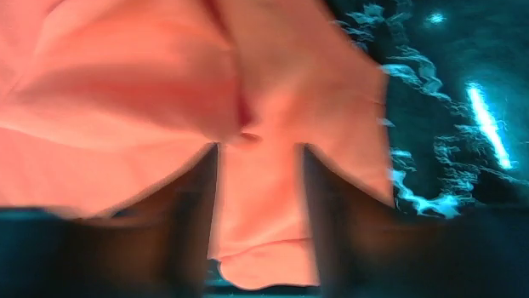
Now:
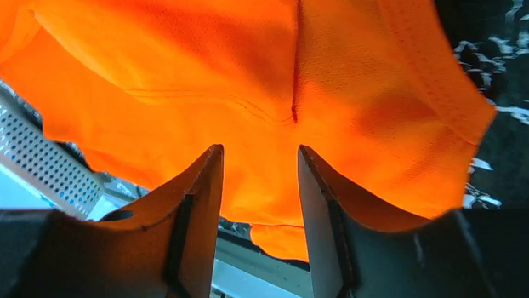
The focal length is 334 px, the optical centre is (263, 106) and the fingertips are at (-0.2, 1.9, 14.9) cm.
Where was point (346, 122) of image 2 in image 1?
[280, 117]
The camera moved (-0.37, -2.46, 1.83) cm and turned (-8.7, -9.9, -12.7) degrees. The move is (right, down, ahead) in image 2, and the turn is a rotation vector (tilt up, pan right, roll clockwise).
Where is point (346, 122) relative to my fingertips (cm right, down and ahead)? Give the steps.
In image 1: (280, 117)
Lens distortion: small
Without the rotation = (280, 117) rotated by (8.7, 9.9, 12.7) degrees = (342, 76)
Parallax in y = 76 − 122 = -46 px
Pixels from centre = 76 − 106 = -30 px
Depth = (focal length × move down − pixels from centre × move ahead) ÷ parallax = (334 × (-2.46) − (-30) × 1.83) ÷ (-46) = (-821.64 − (-54.9)) ÷ (-46) = -766.74 ÷ (-46) = 16.7 cm
Right of the camera = (x − centre x) × depth ÷ focal length = (346 − 263) × 16.7 ÷ 334 = 4.1 cm
Down from the camera = (y − centre y) × depth ÷ focal length = (122 − 106) × 16.7 ÷ 334 = 0.8 cm
Offset = (right, down, depth) − fingertips = (4.1, 0.8, 16.7) − (-0.2, 1.9, 14.9) = (4.3, -1.1, 1.8) cm
Is that point where the fingertips would close? no
